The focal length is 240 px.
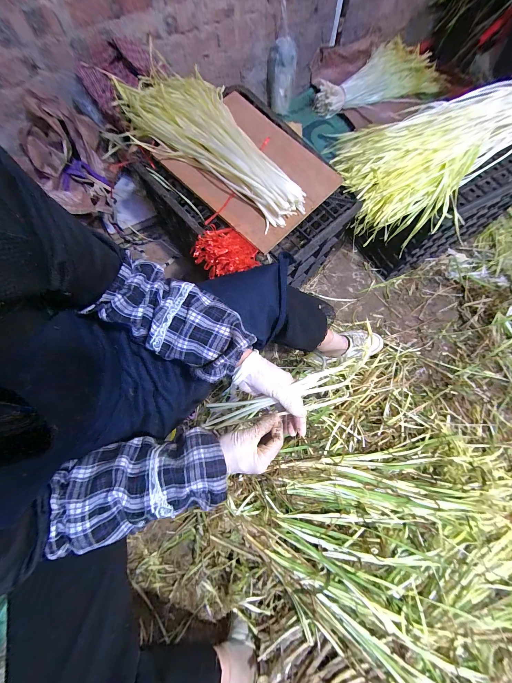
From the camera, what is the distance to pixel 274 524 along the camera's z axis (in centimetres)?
56.5

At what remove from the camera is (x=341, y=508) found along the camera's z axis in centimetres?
56.2

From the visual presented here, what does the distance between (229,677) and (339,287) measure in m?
1.00

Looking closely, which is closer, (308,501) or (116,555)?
(116,555)

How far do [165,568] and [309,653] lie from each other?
0.37 metres

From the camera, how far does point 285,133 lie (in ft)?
2.12

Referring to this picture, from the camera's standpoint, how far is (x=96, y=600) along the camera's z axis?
36.5 centimetres

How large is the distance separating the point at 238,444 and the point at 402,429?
552mm

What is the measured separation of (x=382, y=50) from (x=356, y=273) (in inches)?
43.58

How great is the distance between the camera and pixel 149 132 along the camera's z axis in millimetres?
617

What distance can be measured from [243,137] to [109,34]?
0.56 m

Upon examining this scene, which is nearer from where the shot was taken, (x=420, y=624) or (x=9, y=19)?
(x=420, y=624)

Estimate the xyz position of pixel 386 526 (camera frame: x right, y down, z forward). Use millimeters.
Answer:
(290, 409, 542)

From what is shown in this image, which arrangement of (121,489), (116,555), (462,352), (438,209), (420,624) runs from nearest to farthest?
(121,489) < (116,555) < (420,624) < (438,209) < (462,352)

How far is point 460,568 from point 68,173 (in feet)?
4.67

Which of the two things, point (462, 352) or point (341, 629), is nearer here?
point (341, 629)

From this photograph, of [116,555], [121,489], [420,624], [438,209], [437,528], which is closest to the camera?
[121,489]

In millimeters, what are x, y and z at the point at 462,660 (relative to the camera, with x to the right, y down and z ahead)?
(412, 637, 488)

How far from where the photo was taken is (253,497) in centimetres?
56.0

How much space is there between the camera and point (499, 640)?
50.5 cm

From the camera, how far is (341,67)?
112.1 centimetres

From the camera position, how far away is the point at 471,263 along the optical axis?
877 mm

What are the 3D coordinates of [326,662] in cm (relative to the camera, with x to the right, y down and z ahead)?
(13.7, 62.3, 47.5)
